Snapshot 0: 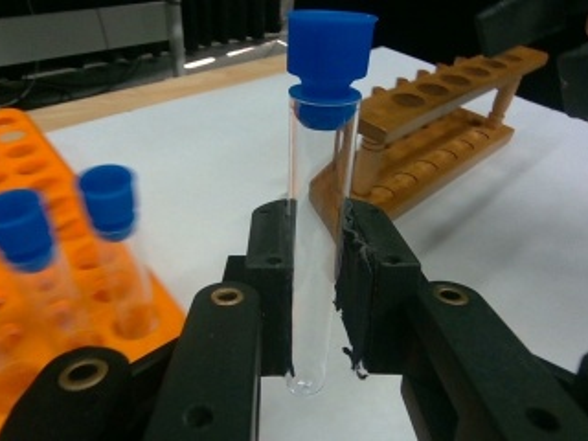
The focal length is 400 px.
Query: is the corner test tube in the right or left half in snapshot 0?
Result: left
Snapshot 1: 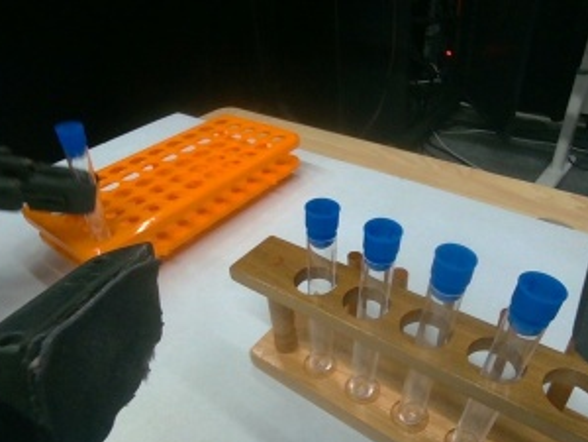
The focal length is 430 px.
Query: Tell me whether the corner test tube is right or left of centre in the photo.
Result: right
